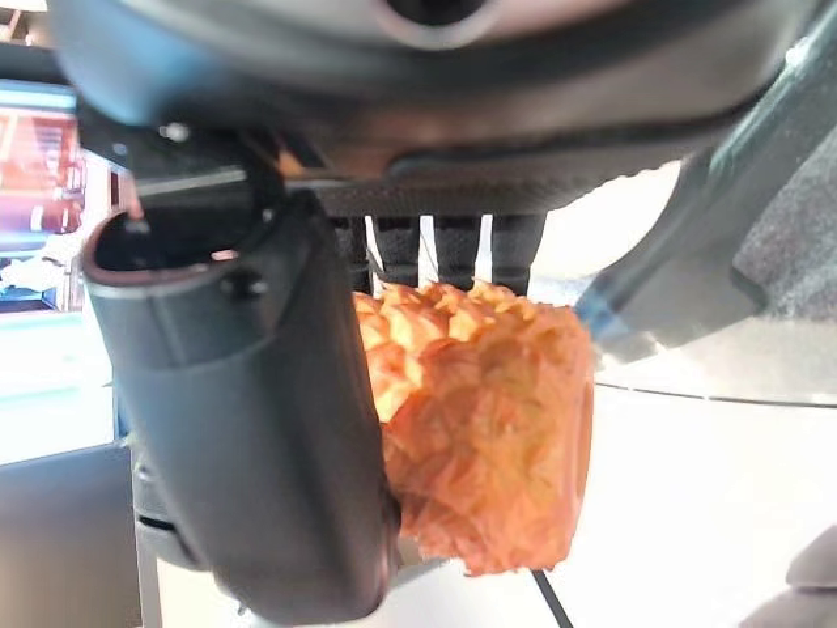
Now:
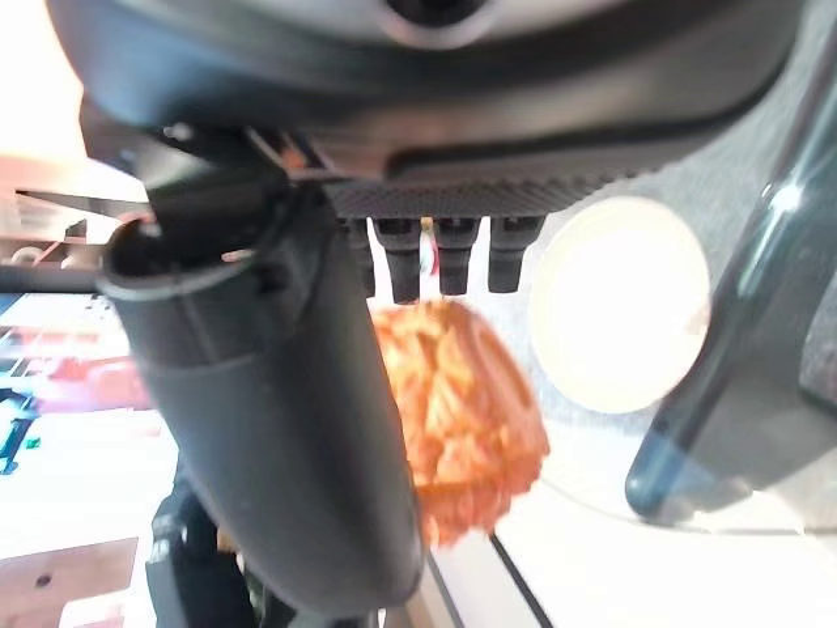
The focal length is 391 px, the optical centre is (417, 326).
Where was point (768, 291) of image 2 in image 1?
[750, 163]
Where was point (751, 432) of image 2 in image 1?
[679, 307]
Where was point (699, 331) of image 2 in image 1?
[664, 201]
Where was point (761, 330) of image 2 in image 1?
[727, 207]
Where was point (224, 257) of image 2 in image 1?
on the gripper
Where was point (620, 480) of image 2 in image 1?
hidden
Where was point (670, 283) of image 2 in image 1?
hidden
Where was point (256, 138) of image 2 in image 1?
on the gripper
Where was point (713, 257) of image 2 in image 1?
hidden
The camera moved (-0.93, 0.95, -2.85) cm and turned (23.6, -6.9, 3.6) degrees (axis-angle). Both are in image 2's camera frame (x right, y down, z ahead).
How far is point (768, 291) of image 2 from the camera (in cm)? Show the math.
In image 1: (750, 163)
Lens distortion: small
Corrected for the turn = (750, 163) rotated by (-23.6, 6.9, -3.6) degrees = (796, 303)
Parallax in x = 796 - 768 = 28 px
Pixels from centre = 796 - 417 = 379 px
Depth = (focal length × move right - pixels from centre × move ahead) / parallax = (391 × (-0.93) - 379 × (-2.85)) / 28 = (-363.63 - (-1080.15)) / 28 = 716.52 / 28 = 25.6 cm
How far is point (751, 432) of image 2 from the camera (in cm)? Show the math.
In image 1: (679, 307)
Lens distortion: small
Corrected for the turn = (679, 307) rotated by (-23.6, 6.9, -3.6) degrees = (777, 460)
Parallax in y = 460 - 432 = 28 px
Pixels from centre = 460 - 326 = 134 px
Depth = (focal length × move down - pixels from centre × move ahead) / parallax = (391 × 0.95 - 134 × (-2.85)) / 28 = (371.45 - (-381.9)) / 28 = 753.35 / 28 = 26.9 cm
